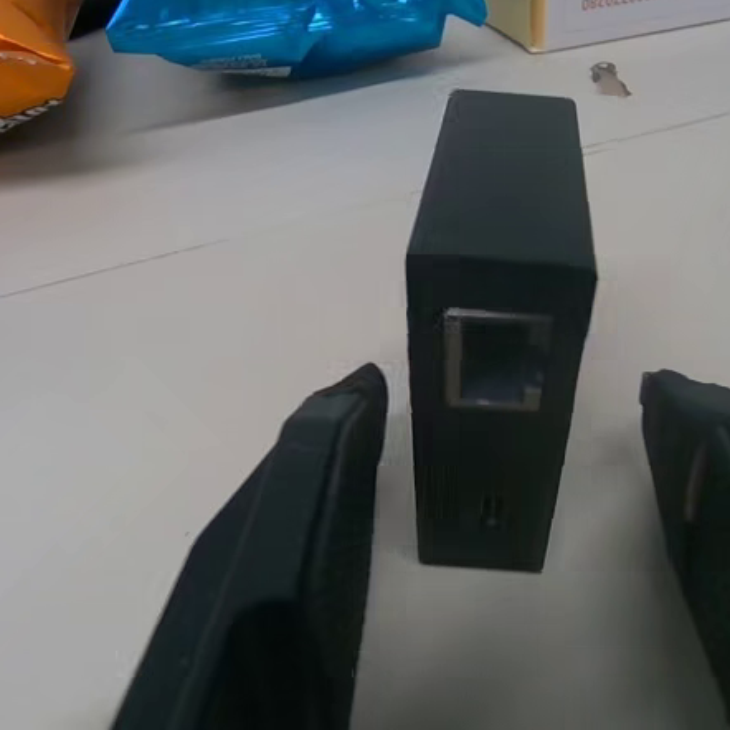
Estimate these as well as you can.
I'm wondering whether the small black box is less wide than 9 mm.
Answer: No
How long is the small black box in reality in millimeters? Roughly is fine. Reply in plain English.
Answer: The estimated length of the small black box is 73 mm.
What's the range from the camera to the small black box in millimeters? Roughly is fine. Reply in plain English.
Answer: The depth of the small black box is 71 mm.
